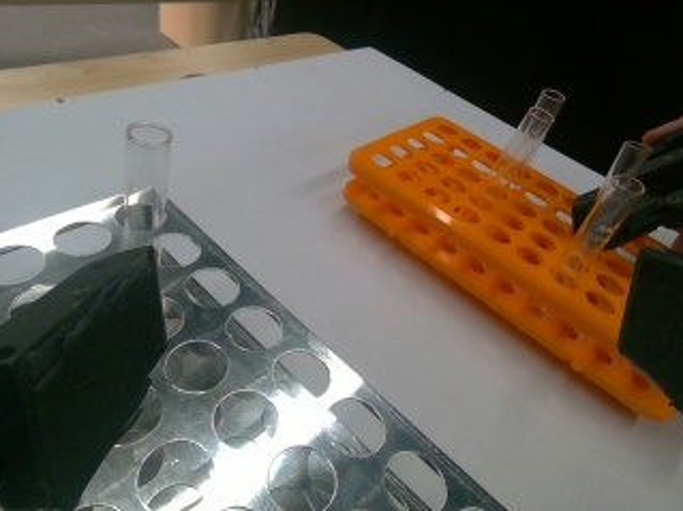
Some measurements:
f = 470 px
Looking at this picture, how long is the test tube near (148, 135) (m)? ~0.042 metres
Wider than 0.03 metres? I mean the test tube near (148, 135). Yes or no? No
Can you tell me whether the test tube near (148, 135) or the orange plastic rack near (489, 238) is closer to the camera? The test tube
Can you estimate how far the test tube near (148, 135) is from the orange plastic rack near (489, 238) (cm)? ~19.5 centimetres
